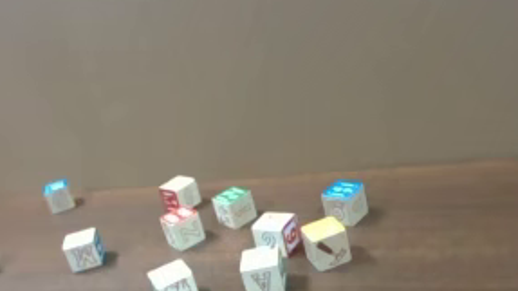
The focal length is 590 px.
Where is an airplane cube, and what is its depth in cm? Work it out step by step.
Location: (260, 259)
Endpoints: (240, 272), (286, 272)
Size in pixels = 286 - 240 = 46 px
Real size: about 3.5 cm
Distance from the camera = focal length * real size / size in pixels = 590 * 3.5 / 46 = 44.9 cm
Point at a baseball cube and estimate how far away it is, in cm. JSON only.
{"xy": [172, 281], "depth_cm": 45.7}
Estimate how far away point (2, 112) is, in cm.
77.0
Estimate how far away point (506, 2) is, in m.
0.525
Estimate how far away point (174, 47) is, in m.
0.648
